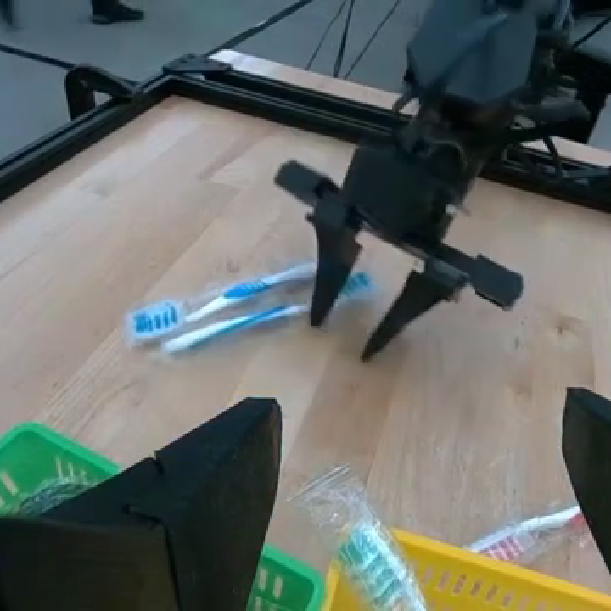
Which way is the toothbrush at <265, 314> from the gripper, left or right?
left
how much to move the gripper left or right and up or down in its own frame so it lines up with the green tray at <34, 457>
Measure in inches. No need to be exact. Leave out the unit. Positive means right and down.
-6, 3
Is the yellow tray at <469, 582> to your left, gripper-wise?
Nope.
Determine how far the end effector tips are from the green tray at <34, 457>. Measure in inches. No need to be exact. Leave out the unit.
8
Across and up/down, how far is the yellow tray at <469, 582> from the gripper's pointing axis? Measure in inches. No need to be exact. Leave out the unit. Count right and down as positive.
1, 5
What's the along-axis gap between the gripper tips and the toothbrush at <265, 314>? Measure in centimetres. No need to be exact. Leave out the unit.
27
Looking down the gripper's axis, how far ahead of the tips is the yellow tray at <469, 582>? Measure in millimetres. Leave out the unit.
82
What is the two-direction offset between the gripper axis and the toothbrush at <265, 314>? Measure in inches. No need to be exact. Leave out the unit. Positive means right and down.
-3, 3
